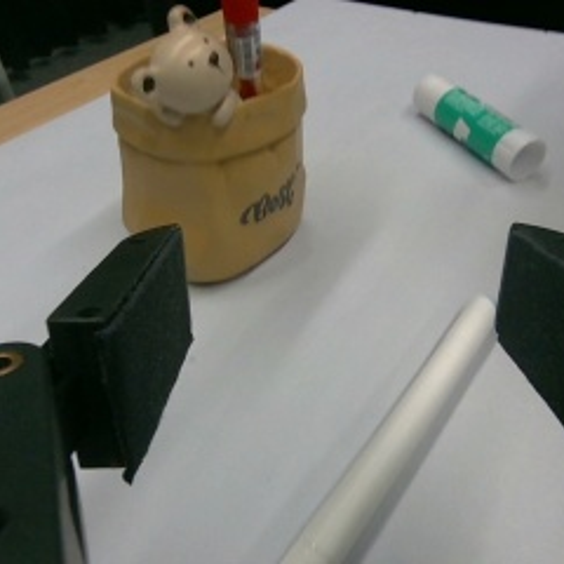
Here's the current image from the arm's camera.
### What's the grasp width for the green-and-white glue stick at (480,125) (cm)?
Roughly 2.4 cm.

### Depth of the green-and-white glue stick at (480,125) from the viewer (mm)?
Roughly 288 mm.

